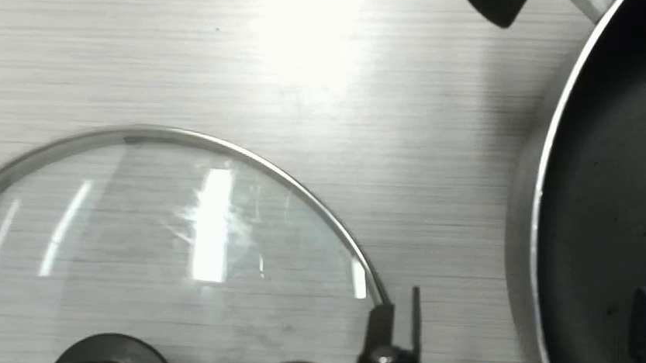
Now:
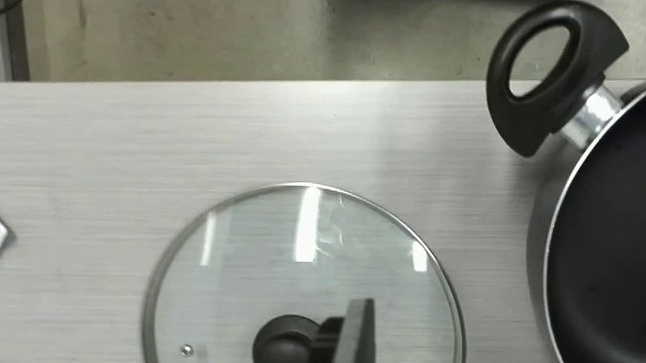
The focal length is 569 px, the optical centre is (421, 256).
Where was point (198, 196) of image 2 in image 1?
[0, 148]
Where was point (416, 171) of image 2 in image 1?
[339, 119]
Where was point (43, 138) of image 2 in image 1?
out of view
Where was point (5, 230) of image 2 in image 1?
out of view
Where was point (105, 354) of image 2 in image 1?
out of view
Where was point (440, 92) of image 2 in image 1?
out of view
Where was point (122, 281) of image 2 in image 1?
out of view
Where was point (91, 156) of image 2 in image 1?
out of view
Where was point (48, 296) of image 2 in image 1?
out of view
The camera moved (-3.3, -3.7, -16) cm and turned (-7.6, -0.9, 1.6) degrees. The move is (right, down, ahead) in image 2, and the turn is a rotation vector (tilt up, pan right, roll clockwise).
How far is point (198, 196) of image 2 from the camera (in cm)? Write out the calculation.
Match in image 1: (0, 148)
Lens distortion: small
Corrected for the turn = (0, 148) rotated by (7.6, 0.9, -1.6) degrees = (-4, 81)
Disparity in x = -4 - 198 = -202 px
Pixels from centre = -4 - 421 = -425 px
Depth = (focal length · move right - pixels from centre · move ahead) / disparity = (569 · (-3.3) - (-425) · (-16)) / (-202) = (-1877.7 - 6800) / (-202) = -8677.7 / (-202) = 43.0 cm
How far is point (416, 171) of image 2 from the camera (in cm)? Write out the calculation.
Match in image 1: (339, 119)
Lens distortion: small
Corrected for the turn = (339, 119) rotated by (7.6, 0.9, -1.6) degrees = (340, 39)
Disparity in y = 39 - 171 = -132 px
Pixels from centre = 39 - 256 = -217 px
Depth = (focal length · move down - pixels from centre · move ahead) / disparity = (569 · (-3.7) - (-217) · (-16)) / (-132) = (-2105.3 - 3472) / (-132) = -5577.3 / (-132) = 42.3 cm
